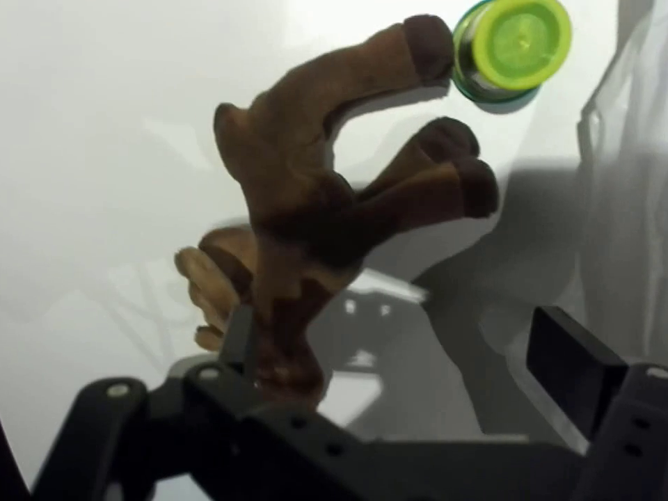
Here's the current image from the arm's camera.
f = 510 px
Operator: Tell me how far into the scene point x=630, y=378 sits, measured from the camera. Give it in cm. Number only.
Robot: 11.9
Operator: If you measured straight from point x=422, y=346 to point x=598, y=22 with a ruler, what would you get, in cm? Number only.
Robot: 19.5
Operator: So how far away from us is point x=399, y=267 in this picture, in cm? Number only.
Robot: 30.9
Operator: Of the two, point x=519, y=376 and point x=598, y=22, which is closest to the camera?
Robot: point x=598, y=22
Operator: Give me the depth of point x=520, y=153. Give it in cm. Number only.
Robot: 28.0
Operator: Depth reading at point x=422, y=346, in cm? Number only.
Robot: 32.1
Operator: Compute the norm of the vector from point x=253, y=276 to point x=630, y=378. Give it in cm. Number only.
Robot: 20.6
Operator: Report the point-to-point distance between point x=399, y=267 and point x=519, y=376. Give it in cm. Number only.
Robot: 9.8
